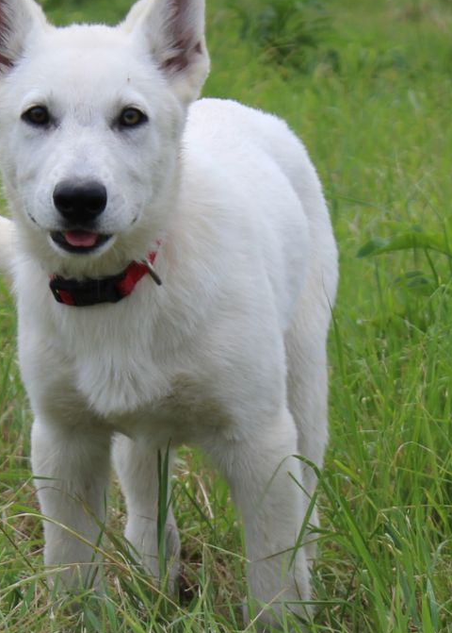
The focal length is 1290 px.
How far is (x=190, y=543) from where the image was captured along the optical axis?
3.84 meters

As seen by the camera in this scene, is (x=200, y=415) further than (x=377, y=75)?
No

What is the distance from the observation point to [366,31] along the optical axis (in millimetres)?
10755

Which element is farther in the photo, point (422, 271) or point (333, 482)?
point (422, 271)

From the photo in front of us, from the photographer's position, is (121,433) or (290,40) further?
(290,40)

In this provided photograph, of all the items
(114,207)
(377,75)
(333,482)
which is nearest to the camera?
(114,207)

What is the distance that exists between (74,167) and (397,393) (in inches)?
51.0

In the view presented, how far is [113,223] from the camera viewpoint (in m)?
2.87

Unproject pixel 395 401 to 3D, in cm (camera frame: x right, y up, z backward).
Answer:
(46, -23, -352)

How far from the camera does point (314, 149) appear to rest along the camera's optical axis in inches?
241

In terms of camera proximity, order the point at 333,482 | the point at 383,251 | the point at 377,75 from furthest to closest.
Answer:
the point at 377,75 → the point at 383,251 → the point at 333,482

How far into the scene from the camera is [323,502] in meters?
3.77

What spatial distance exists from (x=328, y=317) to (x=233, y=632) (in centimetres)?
116

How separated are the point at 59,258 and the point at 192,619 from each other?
0.95 m

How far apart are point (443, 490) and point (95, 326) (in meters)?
0.97

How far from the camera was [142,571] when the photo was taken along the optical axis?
315 centimetres

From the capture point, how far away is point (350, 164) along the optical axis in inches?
228

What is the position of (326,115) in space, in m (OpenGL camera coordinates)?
(0.52, 1.04, -6.73)

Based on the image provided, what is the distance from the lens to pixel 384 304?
161 inches

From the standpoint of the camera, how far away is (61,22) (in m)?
9.92

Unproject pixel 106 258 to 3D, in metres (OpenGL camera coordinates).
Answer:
(-0.29, 0.14, -3.18)

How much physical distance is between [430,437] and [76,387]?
2.94 ft

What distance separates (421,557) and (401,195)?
256cm
